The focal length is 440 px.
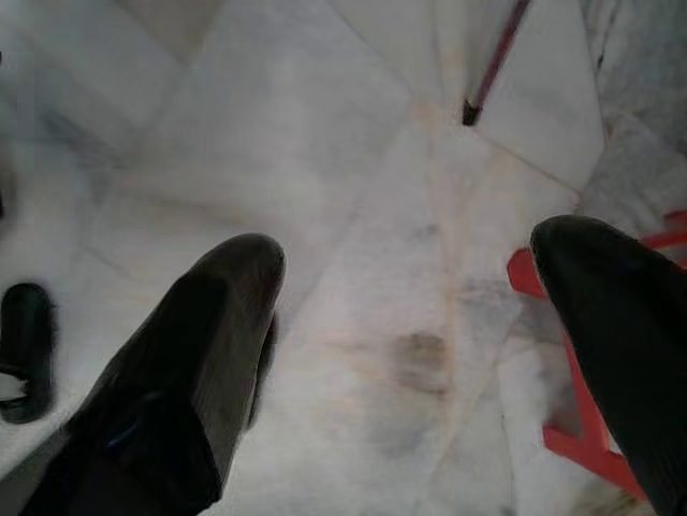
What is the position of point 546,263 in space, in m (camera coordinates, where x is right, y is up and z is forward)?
(0.045, -0.003, 0.096)

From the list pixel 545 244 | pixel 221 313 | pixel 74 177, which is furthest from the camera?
pixel 74 177

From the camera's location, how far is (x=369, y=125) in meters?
0.66

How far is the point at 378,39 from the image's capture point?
2.167 feet

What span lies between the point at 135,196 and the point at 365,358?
416 millimetres

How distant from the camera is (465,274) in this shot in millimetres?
692

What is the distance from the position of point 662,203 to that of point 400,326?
0.51 m

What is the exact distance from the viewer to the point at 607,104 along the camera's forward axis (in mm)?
723

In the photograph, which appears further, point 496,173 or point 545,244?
point 496,173

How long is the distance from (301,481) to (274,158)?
1.622 feet

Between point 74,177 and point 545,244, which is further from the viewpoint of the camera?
point 74,177

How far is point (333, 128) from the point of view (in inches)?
25.86

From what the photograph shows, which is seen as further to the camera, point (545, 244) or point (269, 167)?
point (269, 167)

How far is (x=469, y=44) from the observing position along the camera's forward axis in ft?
2.22

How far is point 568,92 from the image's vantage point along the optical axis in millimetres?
709

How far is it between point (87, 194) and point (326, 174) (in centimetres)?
34.2

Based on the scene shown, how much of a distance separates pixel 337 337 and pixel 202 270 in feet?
1.98

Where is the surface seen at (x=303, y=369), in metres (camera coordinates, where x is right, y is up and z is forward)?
(-0.063, -0.179, 0.663)

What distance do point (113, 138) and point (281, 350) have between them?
39.1 centimetres

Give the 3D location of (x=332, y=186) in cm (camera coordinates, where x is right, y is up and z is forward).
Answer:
(-1.9, 9.8, 66.0)

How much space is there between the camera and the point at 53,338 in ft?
2.03

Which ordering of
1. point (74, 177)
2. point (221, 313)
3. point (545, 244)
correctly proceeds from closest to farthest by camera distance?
point (221, 313)
point (545, 244)
point (74, 177)

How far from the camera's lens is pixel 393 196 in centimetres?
67.2
